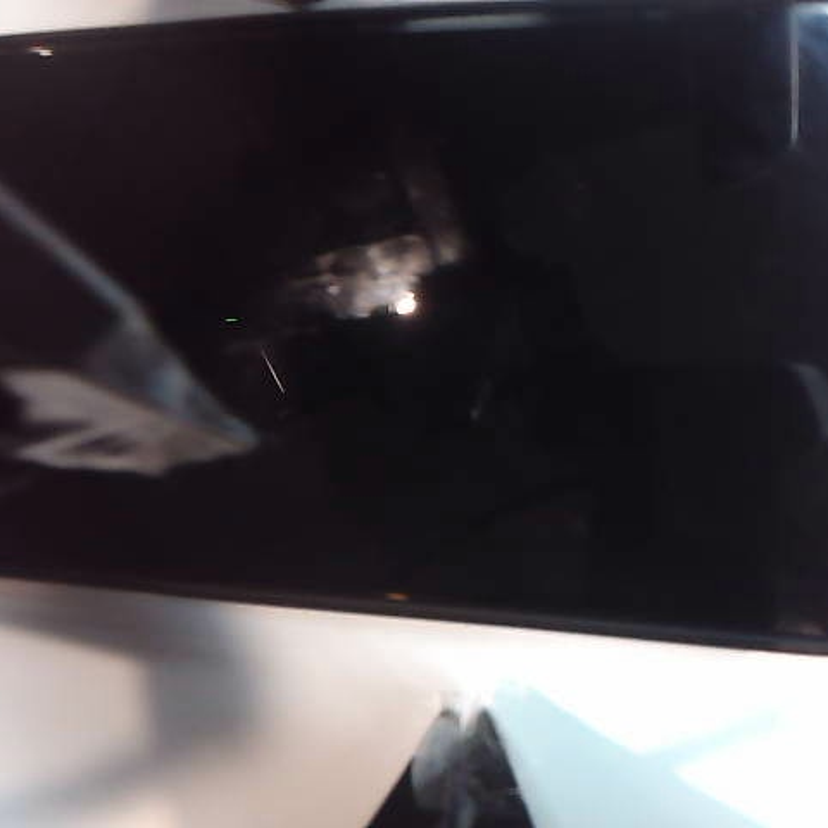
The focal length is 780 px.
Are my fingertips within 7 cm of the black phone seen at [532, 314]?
yes

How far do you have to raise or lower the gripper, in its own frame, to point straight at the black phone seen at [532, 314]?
up: 3.7 cm

